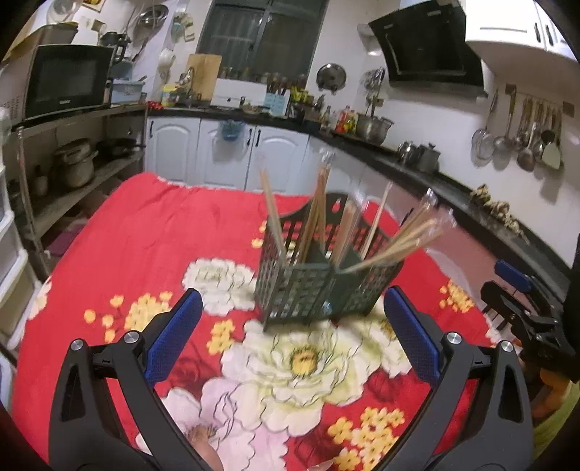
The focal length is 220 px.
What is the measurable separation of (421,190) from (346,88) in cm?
185.8

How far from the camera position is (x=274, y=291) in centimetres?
23.1

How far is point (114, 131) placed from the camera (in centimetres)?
117.5

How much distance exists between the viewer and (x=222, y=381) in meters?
0.184

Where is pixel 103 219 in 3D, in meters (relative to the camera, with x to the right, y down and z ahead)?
(-0.375, -0.024, 0.334)

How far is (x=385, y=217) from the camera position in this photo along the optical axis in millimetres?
649

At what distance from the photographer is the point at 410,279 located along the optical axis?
1.348ft

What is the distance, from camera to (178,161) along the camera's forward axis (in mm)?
1481

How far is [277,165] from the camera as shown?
167.7cm

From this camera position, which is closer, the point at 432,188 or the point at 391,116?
the point at 432,188

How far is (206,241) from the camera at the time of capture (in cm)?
37.5

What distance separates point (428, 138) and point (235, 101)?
5.452 feet

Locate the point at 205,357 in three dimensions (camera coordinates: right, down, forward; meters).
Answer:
(-0.092, 0.139, 0.204)

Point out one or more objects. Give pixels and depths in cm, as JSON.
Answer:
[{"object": "dark slotted utensil caddy", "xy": [326, 286], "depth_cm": 24.9}, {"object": "red floral cloth", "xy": [145, 232], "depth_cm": 34.6}]

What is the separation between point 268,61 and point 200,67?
663 mm

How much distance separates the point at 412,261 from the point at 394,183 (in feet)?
1.191

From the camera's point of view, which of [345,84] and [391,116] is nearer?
[391,116]

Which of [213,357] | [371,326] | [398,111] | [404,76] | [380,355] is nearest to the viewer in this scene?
[213,357]
